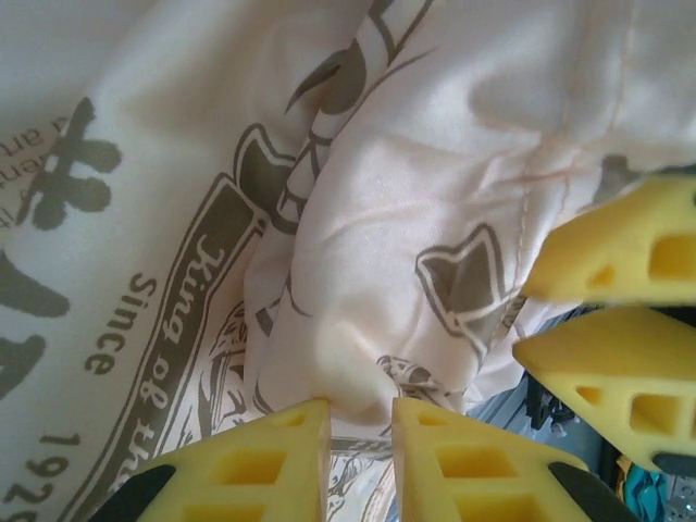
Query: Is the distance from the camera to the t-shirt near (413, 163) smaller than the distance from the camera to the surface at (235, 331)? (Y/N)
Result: Y
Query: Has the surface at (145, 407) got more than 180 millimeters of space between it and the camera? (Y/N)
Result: N
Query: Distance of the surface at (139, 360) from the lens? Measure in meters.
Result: 0.088 meters
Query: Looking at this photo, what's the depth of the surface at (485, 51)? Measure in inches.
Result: 2.7 inches
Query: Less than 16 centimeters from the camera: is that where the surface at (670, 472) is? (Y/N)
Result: Y
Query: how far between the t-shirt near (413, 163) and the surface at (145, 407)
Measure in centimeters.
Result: 7.6 centimeters
